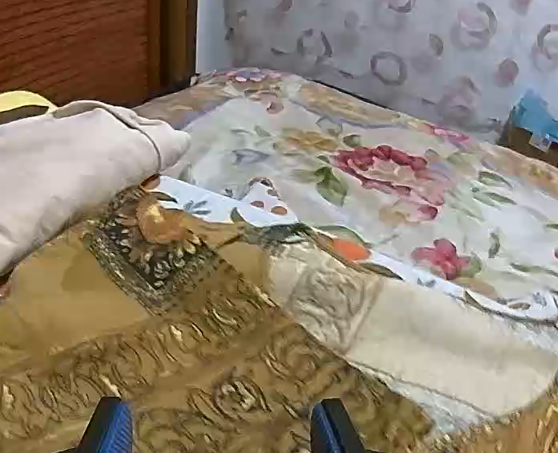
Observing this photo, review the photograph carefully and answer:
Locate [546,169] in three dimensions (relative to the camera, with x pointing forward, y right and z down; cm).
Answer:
(113.4, 67.9, -16.0)

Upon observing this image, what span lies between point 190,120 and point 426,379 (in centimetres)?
88.5

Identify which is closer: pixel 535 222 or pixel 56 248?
pixel 56 248

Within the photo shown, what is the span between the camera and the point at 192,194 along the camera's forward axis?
323 millimetres

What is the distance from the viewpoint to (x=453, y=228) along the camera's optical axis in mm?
858

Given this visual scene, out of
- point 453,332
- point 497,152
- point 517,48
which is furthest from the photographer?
point 517,48

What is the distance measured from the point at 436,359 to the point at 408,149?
944 mm

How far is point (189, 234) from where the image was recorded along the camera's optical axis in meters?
0.261

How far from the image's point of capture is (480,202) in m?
0.959

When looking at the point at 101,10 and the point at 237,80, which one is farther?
the point at 237,80

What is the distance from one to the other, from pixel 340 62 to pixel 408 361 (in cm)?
188.4

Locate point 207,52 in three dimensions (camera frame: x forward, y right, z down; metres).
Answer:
(2.199, -0.310, -0.811)

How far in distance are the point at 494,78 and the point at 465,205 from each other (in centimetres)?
103.7

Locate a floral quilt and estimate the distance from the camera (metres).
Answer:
(400, 187), 0.953 metres

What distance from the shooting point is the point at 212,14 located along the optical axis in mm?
2091

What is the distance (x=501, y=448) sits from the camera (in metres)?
0.192

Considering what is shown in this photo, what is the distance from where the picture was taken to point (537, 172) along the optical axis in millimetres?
1117

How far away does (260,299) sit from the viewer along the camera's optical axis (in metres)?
0.239
